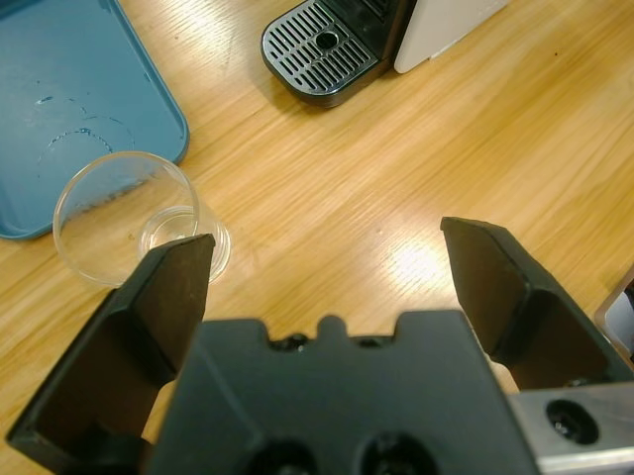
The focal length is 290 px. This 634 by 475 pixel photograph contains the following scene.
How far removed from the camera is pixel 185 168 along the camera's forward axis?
0.243 m

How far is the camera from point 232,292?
0.751 feet

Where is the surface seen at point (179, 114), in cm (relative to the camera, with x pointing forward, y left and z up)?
(24.0, 11.8, 11.6)

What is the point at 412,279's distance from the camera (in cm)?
24.3

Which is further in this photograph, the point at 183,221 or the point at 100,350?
the point at 183,221

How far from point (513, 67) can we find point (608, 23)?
0.161m

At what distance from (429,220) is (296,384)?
0.763ft

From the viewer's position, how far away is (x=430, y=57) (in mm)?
279

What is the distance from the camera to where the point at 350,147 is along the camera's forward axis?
0.258 m

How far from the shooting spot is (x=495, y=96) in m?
0.280

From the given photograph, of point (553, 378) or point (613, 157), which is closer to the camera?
point (553, 378)

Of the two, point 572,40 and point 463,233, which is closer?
point 463,233

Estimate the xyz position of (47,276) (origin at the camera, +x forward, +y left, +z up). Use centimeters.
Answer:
(21.9, 20.9, -1.5)

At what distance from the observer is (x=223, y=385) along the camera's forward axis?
0.048 meters

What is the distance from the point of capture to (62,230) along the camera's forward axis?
0.149 m

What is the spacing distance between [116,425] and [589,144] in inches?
15.79

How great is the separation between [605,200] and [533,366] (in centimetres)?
29.6
